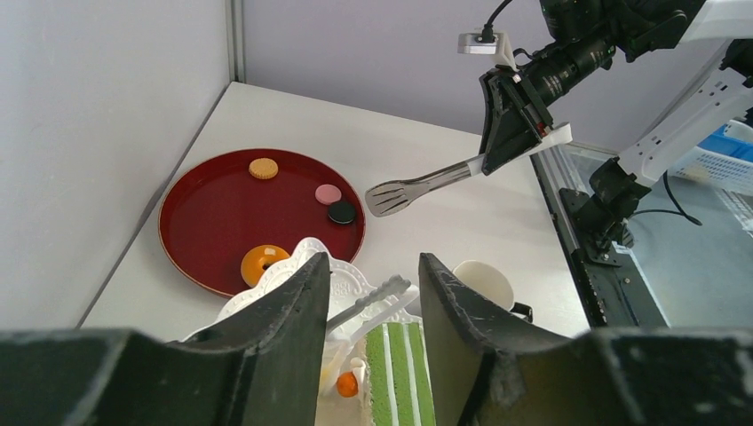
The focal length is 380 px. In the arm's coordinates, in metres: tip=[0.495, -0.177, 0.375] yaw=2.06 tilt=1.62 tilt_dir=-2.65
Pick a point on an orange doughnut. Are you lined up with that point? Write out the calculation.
Orange doughnut: pixel (267, 253)
Spot straight below the gripper: (344, 355)
Error right in the picture ≈ -0.089 m
Error up in the picture ≈ 0.227 m
Picture right, in the arm's axes = (cos(yaw), sin(yaw)) = (cos(2.06), sin(2.06)) = (-0.470, 0.883)
Picture up, in the arm's axes = (-sin(yaw), cos(yaw)) = (-0.883, -0.470)
Move = error right · picture right + error up · picture up = -0.089 · (-0.470, 0.883) + 0.227 · (-0.883, -0.470) = (-0.159, -0.185) m
New position = tip + move = (0.495, -0.177) + (-0.159, -0.185) = (0.336, -0.362) m
Length of the move = √((-0.159)² + (-0.185)²) = 0.244 m
Lined up (within 0.02 m)? 0.244 ≥ 0.02, so no
